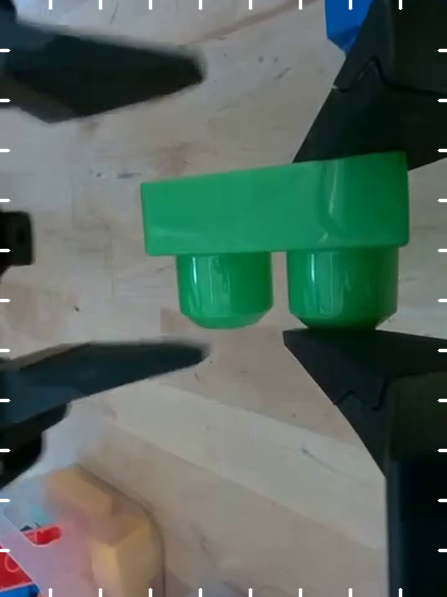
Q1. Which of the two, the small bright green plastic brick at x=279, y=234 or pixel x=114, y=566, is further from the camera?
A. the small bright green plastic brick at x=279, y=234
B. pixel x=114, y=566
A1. B. pixel x=114, y=566

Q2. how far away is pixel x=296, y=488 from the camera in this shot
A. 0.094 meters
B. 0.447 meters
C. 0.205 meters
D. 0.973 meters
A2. C. 0.205 meters

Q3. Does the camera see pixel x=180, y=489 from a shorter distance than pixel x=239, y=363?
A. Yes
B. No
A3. B. No

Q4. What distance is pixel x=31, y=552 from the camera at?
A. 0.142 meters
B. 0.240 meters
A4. B. 0.240 meters

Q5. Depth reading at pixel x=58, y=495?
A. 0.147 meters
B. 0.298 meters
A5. B. 0.298 meters

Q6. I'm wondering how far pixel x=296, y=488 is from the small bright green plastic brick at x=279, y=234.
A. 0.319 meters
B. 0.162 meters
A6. B. 0.162 meters

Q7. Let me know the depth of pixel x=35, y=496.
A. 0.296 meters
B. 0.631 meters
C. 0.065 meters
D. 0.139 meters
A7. A. 0.296 meters

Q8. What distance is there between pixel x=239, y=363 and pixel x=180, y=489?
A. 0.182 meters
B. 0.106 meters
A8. B. 0.106 meters

